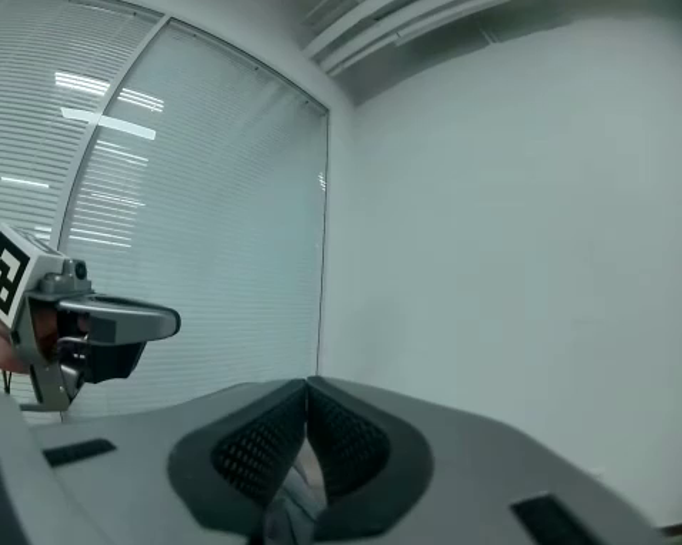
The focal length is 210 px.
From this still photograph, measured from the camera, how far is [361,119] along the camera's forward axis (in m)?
1.441

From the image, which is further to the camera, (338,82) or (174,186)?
(338,82)

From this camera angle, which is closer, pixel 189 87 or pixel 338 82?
pixel 189 87

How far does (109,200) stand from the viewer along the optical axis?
41.0cm

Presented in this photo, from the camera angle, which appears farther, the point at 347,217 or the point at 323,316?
the point at 347,217

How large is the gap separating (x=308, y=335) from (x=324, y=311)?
15.6cm

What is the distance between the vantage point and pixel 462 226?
3.196 feet

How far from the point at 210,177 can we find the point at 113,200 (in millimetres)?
360

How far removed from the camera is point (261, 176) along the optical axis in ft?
2.843

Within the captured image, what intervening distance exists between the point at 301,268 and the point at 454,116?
1189mm

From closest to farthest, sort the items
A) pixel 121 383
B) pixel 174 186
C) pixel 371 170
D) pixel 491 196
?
pixel 121 383, pixel 174 186, pixel 491 196, pixel 371 170

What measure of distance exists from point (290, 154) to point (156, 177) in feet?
2.167

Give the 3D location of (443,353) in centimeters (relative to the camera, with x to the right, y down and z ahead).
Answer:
(48.4, 37.0, 96.0)

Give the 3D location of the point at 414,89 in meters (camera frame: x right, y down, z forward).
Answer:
(0.533, -1.192, 1.172)

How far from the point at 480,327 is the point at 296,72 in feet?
5.636

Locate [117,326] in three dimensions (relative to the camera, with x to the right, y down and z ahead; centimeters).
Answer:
(-17.4, 4.4, 11.3)

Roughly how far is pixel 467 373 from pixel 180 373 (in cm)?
115.4

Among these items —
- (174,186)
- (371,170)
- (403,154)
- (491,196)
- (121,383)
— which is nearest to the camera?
(121,383)

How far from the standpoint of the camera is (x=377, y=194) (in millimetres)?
1303

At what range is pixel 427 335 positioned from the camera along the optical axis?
1.019m

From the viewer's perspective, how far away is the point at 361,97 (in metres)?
1.459

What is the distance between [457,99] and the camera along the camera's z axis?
0.995 meters

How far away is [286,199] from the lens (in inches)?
38.27
